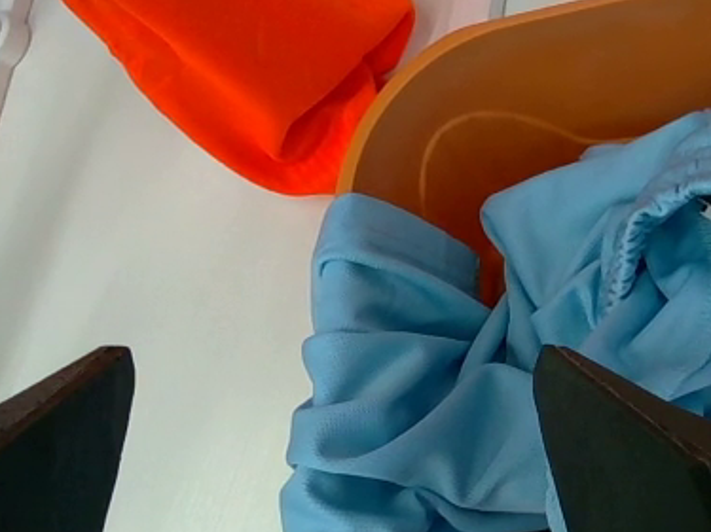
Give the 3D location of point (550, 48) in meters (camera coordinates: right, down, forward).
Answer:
(0.081, -0.091, 0.311)

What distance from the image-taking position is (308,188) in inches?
19.26

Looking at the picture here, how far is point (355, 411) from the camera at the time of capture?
0.905 feet

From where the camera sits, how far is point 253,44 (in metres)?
0.391

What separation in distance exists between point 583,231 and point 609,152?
0.038 meters

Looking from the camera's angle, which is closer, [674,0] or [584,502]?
[584,502]

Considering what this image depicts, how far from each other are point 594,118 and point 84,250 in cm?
43.5

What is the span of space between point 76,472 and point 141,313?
469 millimetres

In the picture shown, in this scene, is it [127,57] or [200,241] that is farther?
[200,241]

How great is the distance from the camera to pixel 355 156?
31.2 centimetres

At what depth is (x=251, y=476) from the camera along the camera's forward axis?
1.591 ft

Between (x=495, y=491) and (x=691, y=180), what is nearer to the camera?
(x=691, y=180)

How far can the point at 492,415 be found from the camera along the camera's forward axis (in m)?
0.299

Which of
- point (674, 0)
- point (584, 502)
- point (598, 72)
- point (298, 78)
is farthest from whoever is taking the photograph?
point (298, 78)

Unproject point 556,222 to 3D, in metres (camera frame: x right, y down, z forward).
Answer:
(0.089, -0.019, 0.332)

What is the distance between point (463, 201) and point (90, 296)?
0.358 metres

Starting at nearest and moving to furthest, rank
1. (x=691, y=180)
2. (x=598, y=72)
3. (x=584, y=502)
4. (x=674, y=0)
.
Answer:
(x=584, y=502) < (x=691, y=180) < (x=674, y=0) < (x=598, y=72)

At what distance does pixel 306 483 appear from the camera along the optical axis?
0.270 metres

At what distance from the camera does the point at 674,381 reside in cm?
23.8

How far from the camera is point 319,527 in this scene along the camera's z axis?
266 mm

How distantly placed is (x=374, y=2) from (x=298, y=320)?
0.212 m

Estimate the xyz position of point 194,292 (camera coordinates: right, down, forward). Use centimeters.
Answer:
(-12.0, 2.0, 55.2)

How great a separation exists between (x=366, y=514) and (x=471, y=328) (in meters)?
0.112
